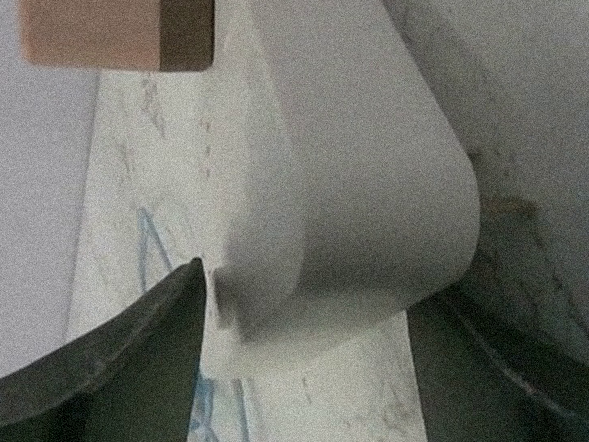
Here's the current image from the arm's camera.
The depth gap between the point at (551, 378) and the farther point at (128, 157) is 328 millimeters.
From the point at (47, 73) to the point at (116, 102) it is 71 millimeters.
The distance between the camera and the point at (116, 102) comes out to 421 millimeters.
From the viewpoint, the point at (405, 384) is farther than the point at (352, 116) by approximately 58 millimeters.
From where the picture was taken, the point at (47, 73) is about 451 millimeters away.
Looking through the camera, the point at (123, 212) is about 439 millimeters away.
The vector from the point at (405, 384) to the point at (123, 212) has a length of 315 millimeters.
